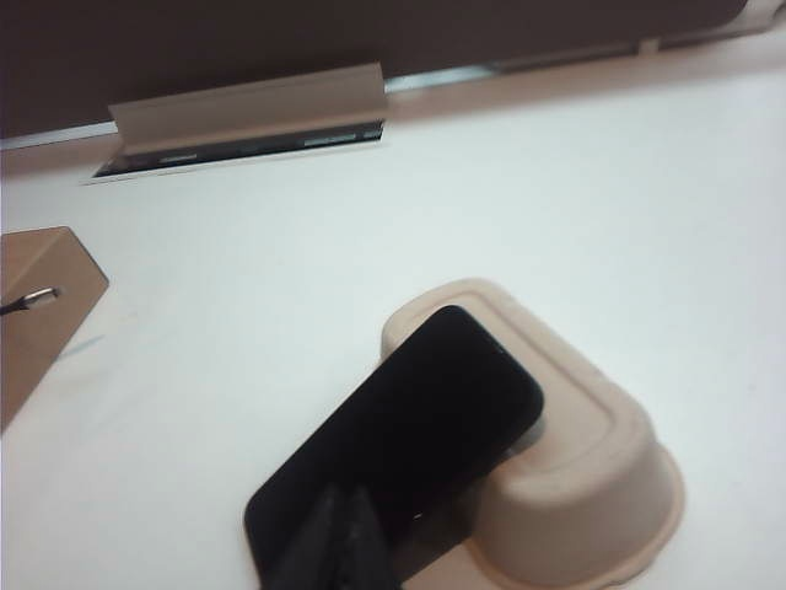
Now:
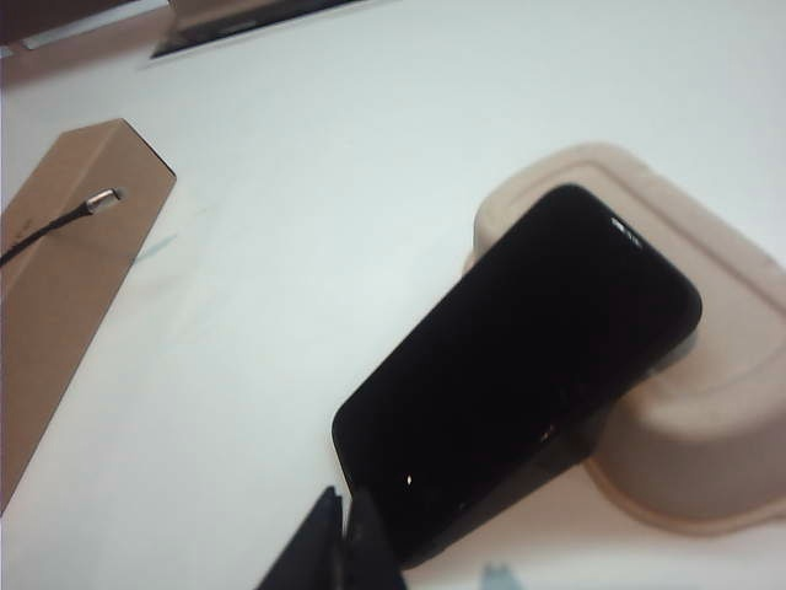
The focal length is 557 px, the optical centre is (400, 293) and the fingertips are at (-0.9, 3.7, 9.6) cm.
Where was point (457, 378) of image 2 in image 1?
[361, 460]
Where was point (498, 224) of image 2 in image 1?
[399, 334]
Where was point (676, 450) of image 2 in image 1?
[530, 517]
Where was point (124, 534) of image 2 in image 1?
out of view
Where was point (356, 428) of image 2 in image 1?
[269, 512]
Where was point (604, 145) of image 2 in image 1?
[483, 280]
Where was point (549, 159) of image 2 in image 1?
[442, 288]
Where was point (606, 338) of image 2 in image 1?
[477, 423]
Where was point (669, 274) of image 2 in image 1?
[521, 374]
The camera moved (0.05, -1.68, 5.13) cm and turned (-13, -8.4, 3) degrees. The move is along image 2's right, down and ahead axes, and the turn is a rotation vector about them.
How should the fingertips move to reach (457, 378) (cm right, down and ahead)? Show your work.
Match in image 1: (361, 460)
Lens distortion: small
Without the rotation = (361, 460) rotated by (13, 8.4, -3) degrees = (448, 329)
Disparity in y = 329 - 378 = -49 px
Pixels from centre = 329 - 293 = 36 px
Depth = (focal length * move down - pixels from centre * move ahead) / disparity = (557 * (-1.68) - 36 * 5.13) / (-49) = (-935.76 - 184.68) / (-49) = -1120.44 / (-49) = 22.9 cm
Right of the camera = (x - centre x) * depth / focal length = (457 - 400) * 22.9 / 557 = 2.3 cm
Down from the camera = (y - centre y) * depth / focal length = (378 - 293) * 22.9 / 557 = 3.5 cm
Offset = (right, down, depth) - fingertips = (2.3, 3.5, 22.9) - (-0.9, 3.7, 9.6) = (3.2, -0.2, 13.3) cm
Between the fingers? no
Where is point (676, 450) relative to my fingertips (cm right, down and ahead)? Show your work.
Match in image 1: (530, 517)
Lens distortion: small
Without the rotation = (530, 517) rotated by (13, 8.4, -3) degrees = (617, 378)
Disparity in y = 378 - 450 = -72 px
Pixels from centre = 378 - 293 = 85 px
Depth = (focal length * move down - pixels from centre * move ahead) / disparity = (557 * (-1.68) - 85 * 5.13) / (-72) = (-935.76 - 436.05) / (-72) = -1371.81 / (-72) = 19.1 cm
Right of the camera = (x - centre x) * depth / focal length = (676 - 400) * 19.1 / 557 = 9.5 cm
Down from the camera = (y - centre y) * depth / focal length = (450 - 293) * 19.1 / 557 = 5.4 cm
Offset = (right, down, depth) - fingertips = (9.5, 5.4, 19.1) - (-0.9, 3.7, 9.6) = (10.4, 1.7, 9.5) cm
Between the fingers? no
